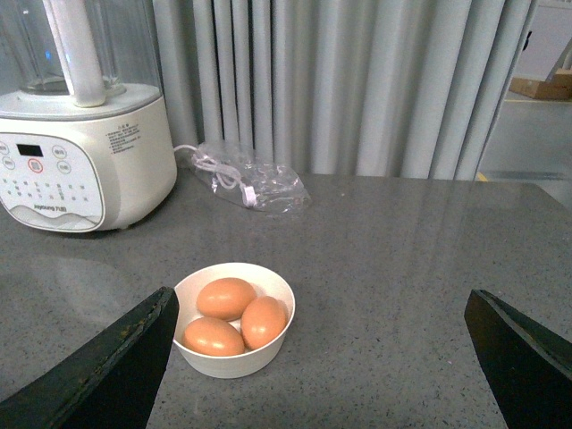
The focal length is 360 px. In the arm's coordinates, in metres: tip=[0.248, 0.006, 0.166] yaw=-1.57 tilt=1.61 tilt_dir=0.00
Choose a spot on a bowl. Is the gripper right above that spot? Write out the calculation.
Bowl: at (264, 281)
Going straight down, the gripper lands: below the picture
Error right in the picture ≈ -0.034 m
Error up in the picture ≈ 0.216 m
Picture right, in the arm's axes = (cos(yaw), sin(yaw)) = (cos(-1.57), sin(-1.57)) = (0.001, -1.000)
Picture up, in the arm's axes = (-sin(yaw), cos(yaw)) = (1.000, 0.001)
Move = error right × picture right + error up × picture up = -0.034 × (0.001, -1.000) + 0.216 × (1.000, 0.001) = (0.216, 0.034) m
Goal = tip + move = (0.248, 0.006) + (0.216, 0.034) = (0.464, 0.040) m
Length of the move = √(0.216² + 0.034²) = 0.219 m
Lined up (within 0.02 m)? 0.219 ≥ 0.02, so no
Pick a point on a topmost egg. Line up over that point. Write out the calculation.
Topmost egg: at (223, 299)
Going straight down, the gripper lands: below the picture
Error right in the picture ≈ -0.071 m
Error up in the picture ≈ 0.187 m
Picture right, in the arm's axes = (cos(yaw), sin(yaw)) = (cos(-1.57), sin(-1.57)) = (0.001, -1.000)
Picture up, in the arm's axes = (-sin(yaw), cos(yaw)) = (1.000, 0.001)
Move = error right × picture right + error up × picture up = -0.071 × (0.001, -1.000) + 0.187 × (1.000, 0.001) = (0.187, 0.071) m
Goal = tip + move = (0.248, 0.006) + (0.187, 0.071) = (0.435, 0.077) m
Length of the move = √(0.187² + 0.071²) = 0.200 m
Already lined up (within 0.02 m)? 0.200 ≥ 0.02, so no
